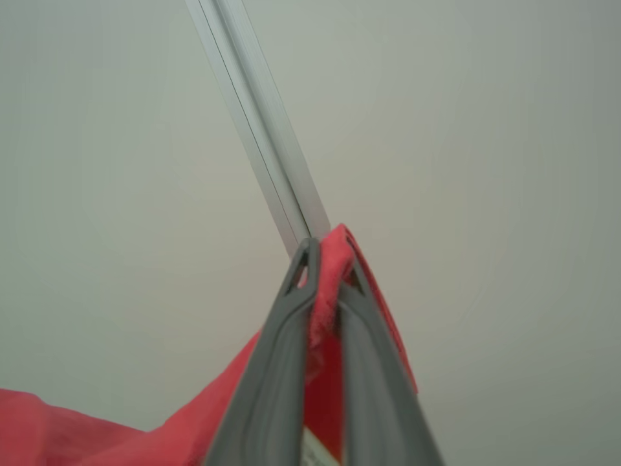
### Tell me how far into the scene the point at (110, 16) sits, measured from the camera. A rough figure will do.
441 millimetres

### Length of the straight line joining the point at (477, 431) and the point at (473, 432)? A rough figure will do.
5 millimetres

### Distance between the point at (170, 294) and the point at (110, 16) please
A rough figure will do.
409 millimetres

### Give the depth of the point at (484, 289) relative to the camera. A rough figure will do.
367 millimetres

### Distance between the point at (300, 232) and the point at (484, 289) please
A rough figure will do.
241 millimetres

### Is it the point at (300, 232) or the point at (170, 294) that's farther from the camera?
the point at (170, 294)

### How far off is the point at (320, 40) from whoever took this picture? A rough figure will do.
371 millimetres

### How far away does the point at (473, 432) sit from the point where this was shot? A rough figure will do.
405 millimetres

